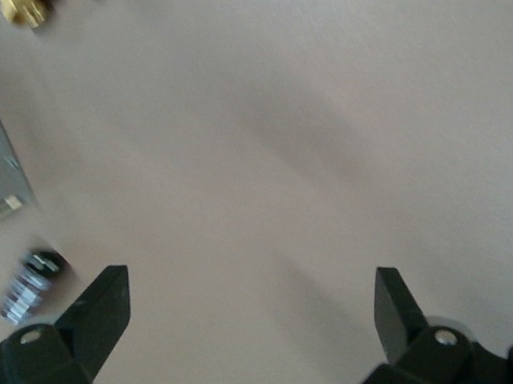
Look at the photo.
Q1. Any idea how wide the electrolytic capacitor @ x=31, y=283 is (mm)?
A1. 26 mm.

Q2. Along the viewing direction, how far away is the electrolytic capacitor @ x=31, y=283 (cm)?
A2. 28.5 cm.

